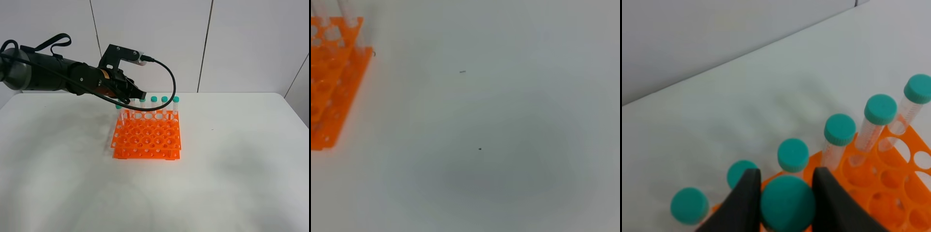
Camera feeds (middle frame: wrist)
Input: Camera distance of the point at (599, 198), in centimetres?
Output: Approximately 41.8 centimetres.
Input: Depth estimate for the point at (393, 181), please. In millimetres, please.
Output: That's 446 millimetres.
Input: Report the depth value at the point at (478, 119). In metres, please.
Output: 0.497 metres, roughly.
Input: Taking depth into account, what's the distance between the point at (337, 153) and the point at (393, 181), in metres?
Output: 0.077 metres
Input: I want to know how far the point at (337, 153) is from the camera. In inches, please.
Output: I'd say 18.7 inches.
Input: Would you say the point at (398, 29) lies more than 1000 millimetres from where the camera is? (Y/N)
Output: N
